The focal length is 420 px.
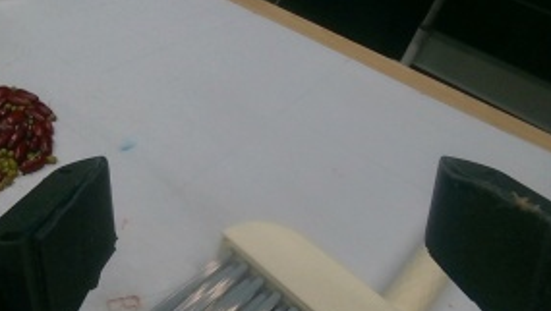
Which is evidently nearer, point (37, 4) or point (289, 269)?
point (289, 269)

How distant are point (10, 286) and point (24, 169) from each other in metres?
0.179

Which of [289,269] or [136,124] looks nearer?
[289,269]

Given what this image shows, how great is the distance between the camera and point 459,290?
0.239 m

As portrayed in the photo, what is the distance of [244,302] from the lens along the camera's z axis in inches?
7.31

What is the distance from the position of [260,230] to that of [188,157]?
72 millimetres

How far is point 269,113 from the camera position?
0.326m

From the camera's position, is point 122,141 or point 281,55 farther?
point 281,55

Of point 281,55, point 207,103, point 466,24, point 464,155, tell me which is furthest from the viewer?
point 466,24

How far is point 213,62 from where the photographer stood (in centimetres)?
36.3

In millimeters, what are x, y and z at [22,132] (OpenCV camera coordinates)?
(-145, -13, 228)

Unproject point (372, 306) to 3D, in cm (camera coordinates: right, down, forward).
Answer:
(4.4, 7.0, 19.8)

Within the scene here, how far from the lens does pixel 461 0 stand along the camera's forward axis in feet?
5.018

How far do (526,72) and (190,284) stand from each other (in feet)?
5.395

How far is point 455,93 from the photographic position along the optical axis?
1.593ft

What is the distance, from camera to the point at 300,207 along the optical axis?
0.254m

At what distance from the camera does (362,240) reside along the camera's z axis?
0.248 m

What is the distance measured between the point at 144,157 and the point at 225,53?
16.6 centimetres

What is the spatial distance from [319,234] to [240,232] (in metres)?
0.051

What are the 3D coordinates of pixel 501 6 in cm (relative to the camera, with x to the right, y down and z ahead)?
(74.5, -49.4, 147.7)

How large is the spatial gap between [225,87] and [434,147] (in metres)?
0.175

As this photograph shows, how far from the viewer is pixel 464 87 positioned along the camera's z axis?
164.8 centimetres

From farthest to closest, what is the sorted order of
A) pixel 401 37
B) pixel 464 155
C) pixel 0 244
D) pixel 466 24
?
pixel 401 37
pixel 466 24
pixel 464 155
pixel 0 244
